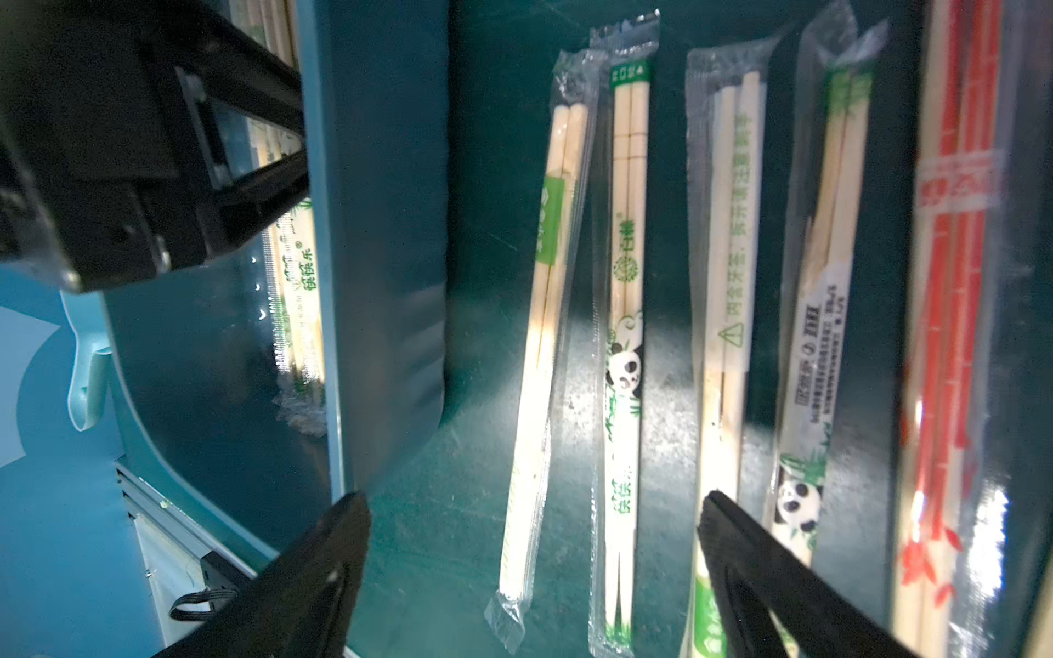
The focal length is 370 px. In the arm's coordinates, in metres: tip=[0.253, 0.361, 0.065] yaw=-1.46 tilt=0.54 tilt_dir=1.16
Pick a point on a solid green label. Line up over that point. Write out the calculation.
Solid green label: pixel (553, 183)
Going straight down, the gripper lands at: (593, 430)
Offset right in the picture: about -0.015 m
Offset up in the picture: about 0.084 m
Picture right, in the arm's axes = (cos(yaw), sin(yaw)) = (cos(-1.46), sin(-1.46)) = (0.111, -0.994)
Picture up, in the arm's axes = (-sin(yaw), cos(yaw)) = (0.994, 0.111)
Move = offset right * picture right + offset up * picture up = -0.015 * (0.111, -0.994) + 0.084 * (0.994, 0.111) = (0.082, 0.024) m
Target = tip + move = (0.253, 0.361) + (0.082, 0.024) = (0.335, 0.385) m
Distance to move = sqrt(0.082^2 + 0.024^2) = 0.085 m
Lined up before moving (within 0.02 m)? 0.085 >= 0.02, so no
